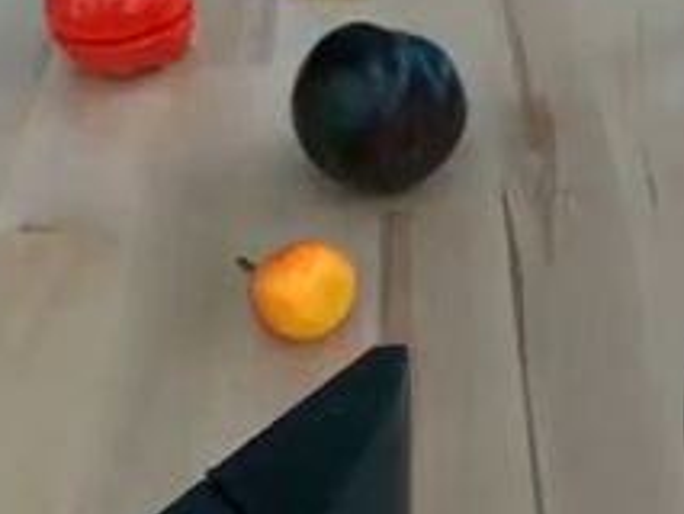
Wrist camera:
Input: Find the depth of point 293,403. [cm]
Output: 31.9 centimetres
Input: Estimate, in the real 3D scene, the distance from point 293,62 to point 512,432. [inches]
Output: 7.6 inches
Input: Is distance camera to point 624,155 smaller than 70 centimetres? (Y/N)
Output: Y
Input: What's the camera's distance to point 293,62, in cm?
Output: 43.2 centimetres
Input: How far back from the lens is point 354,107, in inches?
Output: 13.5 inches
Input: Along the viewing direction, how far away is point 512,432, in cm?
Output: 31.1 centimetres
